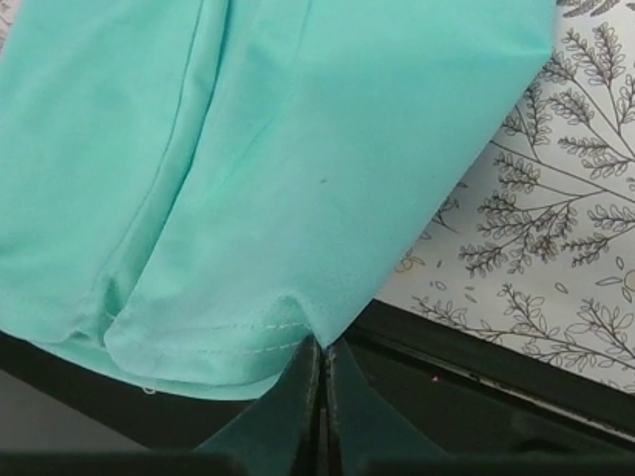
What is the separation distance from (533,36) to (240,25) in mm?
113

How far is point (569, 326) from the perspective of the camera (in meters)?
0.243

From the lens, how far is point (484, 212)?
0.251 m

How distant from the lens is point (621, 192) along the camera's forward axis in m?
0.226

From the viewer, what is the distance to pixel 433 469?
0.033m

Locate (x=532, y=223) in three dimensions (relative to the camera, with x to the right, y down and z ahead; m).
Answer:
(0.086, -0.006, 0.243)

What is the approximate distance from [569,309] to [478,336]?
0.040 metres

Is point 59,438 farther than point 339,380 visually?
Yes

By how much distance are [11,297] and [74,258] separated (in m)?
0.033

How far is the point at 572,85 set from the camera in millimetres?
227

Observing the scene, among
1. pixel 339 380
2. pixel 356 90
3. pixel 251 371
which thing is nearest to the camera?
pixel 339 380

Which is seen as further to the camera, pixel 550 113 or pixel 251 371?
pixel 550 113

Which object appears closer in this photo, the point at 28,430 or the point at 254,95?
the point at 254,95

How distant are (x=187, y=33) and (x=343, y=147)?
93mm

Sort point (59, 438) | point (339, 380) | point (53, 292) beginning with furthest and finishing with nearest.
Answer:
1. point (59, 438)
2. point (53, 292)
3. point (339, 380)

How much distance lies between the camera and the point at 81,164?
10.05 inches

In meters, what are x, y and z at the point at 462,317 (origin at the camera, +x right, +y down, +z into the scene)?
(0.064, 0.035, 0.263)

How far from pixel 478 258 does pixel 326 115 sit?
9.2cm

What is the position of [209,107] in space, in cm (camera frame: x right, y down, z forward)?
(-4.3, -5.2, 24.6)

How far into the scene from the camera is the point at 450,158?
0.214m

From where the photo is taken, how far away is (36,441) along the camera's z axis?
424 millimetres

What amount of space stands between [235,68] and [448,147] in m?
0.088

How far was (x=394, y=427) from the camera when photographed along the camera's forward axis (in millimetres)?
87
